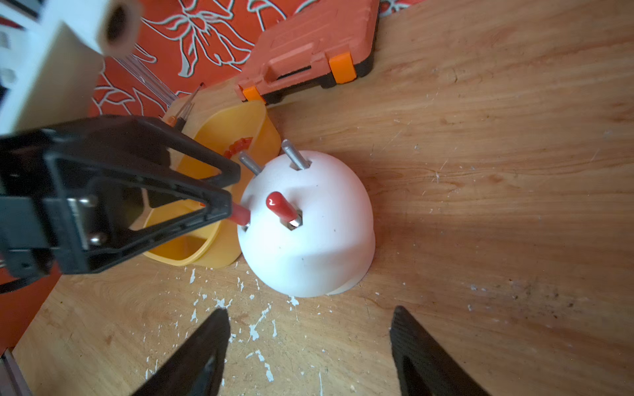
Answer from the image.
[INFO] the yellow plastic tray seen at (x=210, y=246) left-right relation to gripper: left
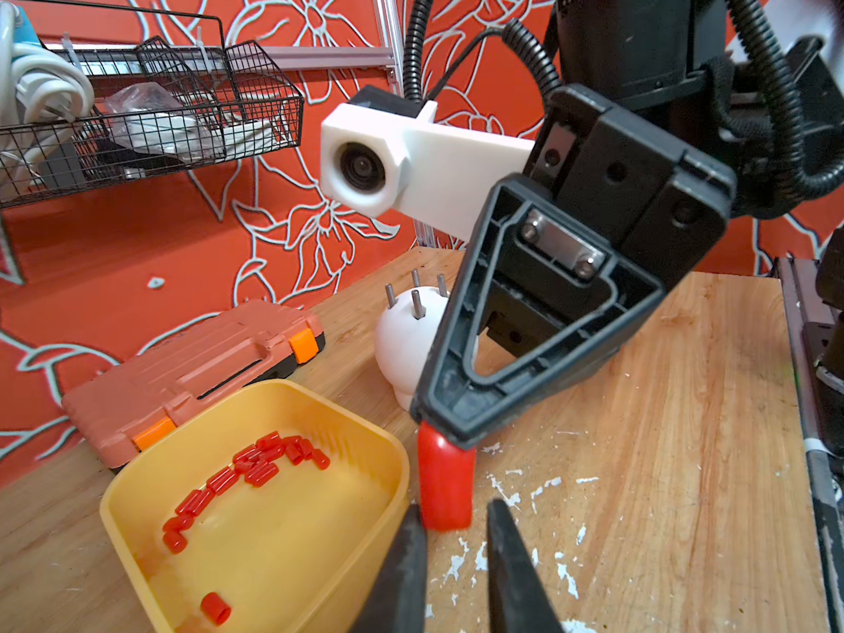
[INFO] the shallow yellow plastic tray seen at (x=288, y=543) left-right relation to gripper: left
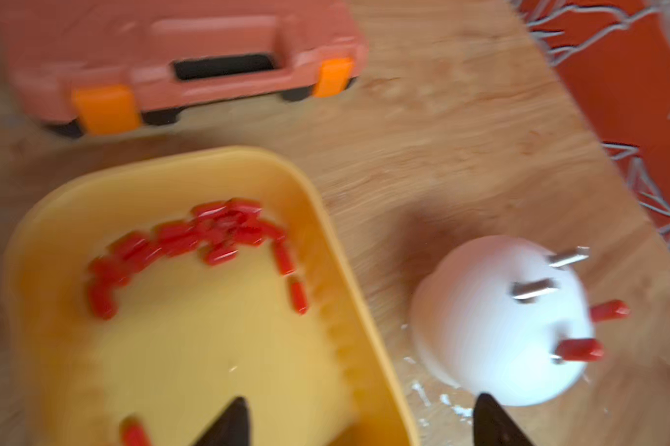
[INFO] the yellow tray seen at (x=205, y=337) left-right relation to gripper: left
